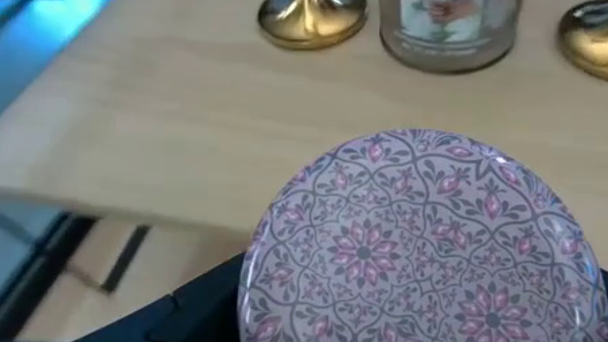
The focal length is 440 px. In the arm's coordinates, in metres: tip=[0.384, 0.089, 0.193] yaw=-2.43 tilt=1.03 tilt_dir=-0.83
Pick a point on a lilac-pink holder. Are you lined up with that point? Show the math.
Lilac-pink holder: at (424, 275)
Where the gripper would land if lowered vertically: (402, 262)
Error right in the image ~ 0.002 m
Error up in the image ~ -0.020 m
Image right, in the arm's axes = (cos(yaw), sin(yaw)) = (cos(-2.43), sin(-2.43)) = (-0.757, -0.653)
Image up, in the arm's axes = (-sin(yaw), cos(yaw)) = (0.653, -0.757)
Move = error right * image right + error up * image up = 0.002 * (-0.757, -0.653) + (-0.020) * (0.653, -0.757) = (-0.015, 0.014) m
Goal = tip + move = (0.384, 0.089) + (-0.015, 0.014) = (0.369, 0.103) m
Distance to move = sqrt((-0.015)**2 + 0.014**2) = 0.021 m
Lined up (within 0.02 m)? 0.021 >= 0.02, so no
